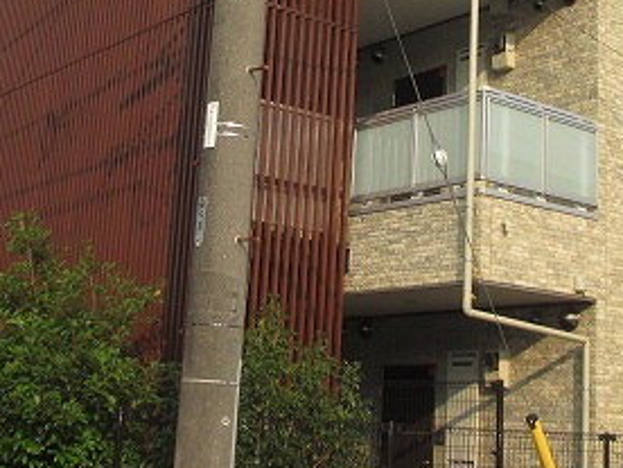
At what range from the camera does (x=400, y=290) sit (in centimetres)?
1263

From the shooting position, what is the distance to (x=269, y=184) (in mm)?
12331

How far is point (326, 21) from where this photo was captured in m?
12.9

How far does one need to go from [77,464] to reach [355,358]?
5508mm

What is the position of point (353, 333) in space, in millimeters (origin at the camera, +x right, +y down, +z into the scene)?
(539, 1258, 15602)

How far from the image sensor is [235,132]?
7502mm

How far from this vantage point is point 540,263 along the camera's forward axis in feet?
40.3

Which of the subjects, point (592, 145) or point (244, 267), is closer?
point (244, 267)

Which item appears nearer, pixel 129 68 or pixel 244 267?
pixel 244 267

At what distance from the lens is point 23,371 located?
10.8 meters

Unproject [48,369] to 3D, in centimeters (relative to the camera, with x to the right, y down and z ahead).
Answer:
(-226, 116, 1074)

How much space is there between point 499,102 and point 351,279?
2502mm

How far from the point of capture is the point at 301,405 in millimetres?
10279

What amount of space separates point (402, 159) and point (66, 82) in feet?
17.3

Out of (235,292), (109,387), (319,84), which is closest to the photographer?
(235,292)

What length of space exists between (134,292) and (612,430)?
5.09 meters

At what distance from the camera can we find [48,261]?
1228cm

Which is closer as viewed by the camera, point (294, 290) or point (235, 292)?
point (235, 292)

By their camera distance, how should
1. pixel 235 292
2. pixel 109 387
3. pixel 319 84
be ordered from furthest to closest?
pixel 319 84, pixel 109 387, pixel 235 292

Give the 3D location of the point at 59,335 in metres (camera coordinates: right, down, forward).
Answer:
(-2.25, 0.90, 11.11)

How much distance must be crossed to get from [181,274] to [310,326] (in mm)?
1397

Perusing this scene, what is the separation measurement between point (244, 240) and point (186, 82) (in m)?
5.91

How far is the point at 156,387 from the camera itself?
11.0 m
